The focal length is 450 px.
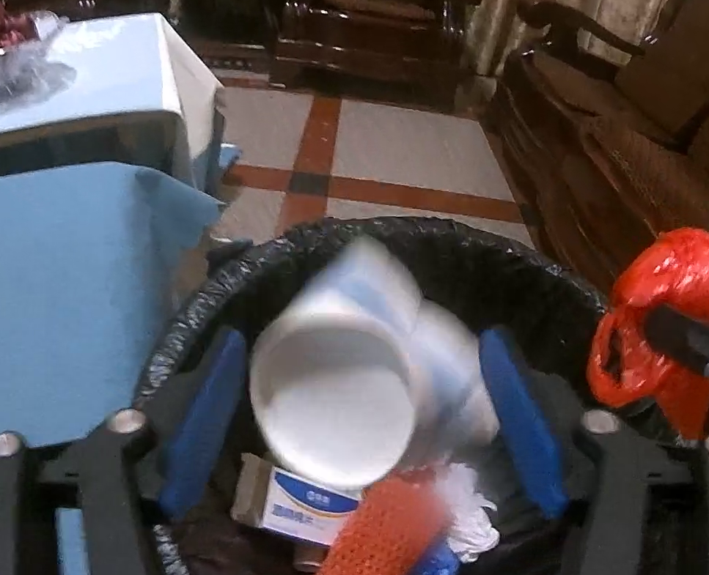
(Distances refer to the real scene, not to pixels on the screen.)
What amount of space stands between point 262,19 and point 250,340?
75.09 inches

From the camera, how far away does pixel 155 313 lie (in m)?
0.30

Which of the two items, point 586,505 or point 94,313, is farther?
point 94,313

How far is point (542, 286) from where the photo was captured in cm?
32.0

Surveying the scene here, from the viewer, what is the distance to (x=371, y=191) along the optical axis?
1295mm

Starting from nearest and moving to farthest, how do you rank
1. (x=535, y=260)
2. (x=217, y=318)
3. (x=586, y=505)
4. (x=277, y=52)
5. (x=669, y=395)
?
(x=586, y=505)
(x=669, y=395)
(x=217, y=318)
(x=535, y=260)
(x=277, y=52)

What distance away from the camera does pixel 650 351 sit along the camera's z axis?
0.471 ft

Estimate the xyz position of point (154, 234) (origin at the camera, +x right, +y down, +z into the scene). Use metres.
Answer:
(-0.178, -0.043, 0.371)

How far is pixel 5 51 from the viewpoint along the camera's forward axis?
0.39 metres

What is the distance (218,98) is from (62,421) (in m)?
0.98

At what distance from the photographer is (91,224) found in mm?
324

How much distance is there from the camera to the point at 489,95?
2103 millimetres

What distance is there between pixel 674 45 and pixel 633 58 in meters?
0.21

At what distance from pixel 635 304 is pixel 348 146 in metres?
1.41

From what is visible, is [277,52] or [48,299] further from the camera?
[277,52]

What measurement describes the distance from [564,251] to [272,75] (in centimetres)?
139.0

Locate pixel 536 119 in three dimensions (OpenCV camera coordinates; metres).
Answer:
(0.573, -0.513, 1.262)

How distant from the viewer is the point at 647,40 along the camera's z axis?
1.34 metres

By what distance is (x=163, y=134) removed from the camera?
0.51 m

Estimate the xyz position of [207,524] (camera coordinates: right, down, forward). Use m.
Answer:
(-0.079, 0.133, 0.214)

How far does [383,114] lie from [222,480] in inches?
65.05

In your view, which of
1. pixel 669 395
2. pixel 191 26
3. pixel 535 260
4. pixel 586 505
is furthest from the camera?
pixel 191 26

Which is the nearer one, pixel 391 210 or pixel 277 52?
pixel 391 210
